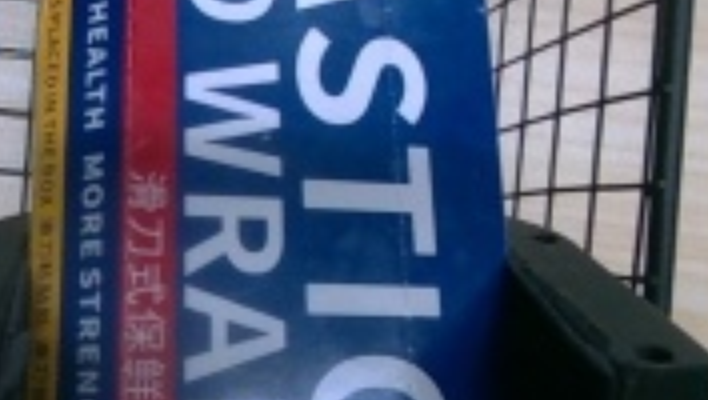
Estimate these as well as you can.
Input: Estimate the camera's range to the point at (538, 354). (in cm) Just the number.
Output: 8.2
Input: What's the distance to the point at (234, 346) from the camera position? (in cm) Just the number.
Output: 7.4
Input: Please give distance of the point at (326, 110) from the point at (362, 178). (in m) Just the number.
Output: 0.007
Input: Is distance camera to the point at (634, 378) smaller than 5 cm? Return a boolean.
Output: false
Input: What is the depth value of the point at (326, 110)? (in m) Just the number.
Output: 0.083
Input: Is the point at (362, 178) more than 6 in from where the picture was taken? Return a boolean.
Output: false
